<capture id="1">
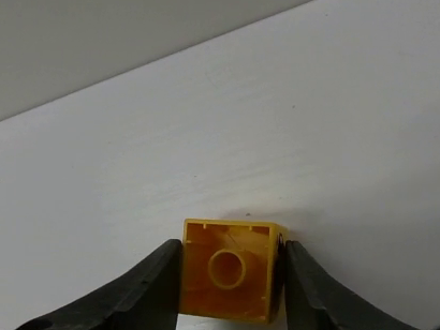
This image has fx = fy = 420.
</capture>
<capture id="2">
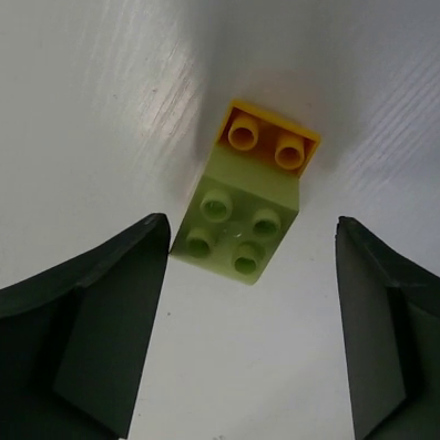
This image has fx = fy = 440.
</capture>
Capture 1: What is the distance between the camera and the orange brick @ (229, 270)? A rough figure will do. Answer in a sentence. The photo places the orange brick @ (229, 270) at a depth of 133 millimetres.
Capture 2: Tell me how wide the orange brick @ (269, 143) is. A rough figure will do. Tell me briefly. Width-wise, the orange brick @ (269, 143) comes in at 16 millimetres.
